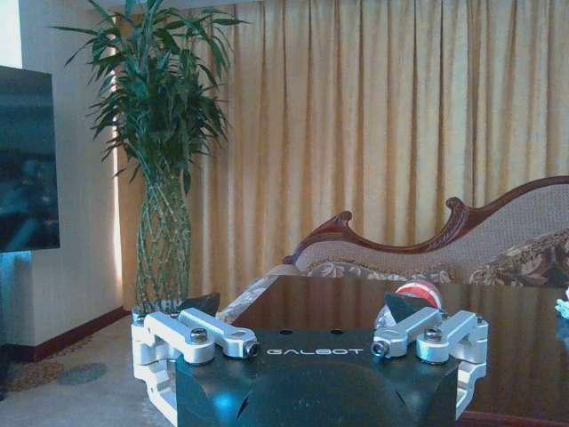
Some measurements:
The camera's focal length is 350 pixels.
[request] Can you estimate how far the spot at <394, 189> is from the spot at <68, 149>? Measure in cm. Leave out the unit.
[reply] 217.0
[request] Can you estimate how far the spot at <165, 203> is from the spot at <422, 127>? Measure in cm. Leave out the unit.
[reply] 166.6
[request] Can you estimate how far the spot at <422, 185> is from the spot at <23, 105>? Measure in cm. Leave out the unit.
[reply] 233.6
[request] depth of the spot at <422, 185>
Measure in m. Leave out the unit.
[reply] 2.288
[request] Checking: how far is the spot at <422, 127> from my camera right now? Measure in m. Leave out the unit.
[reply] 2.266
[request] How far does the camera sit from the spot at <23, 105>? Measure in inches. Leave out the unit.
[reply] 70.7
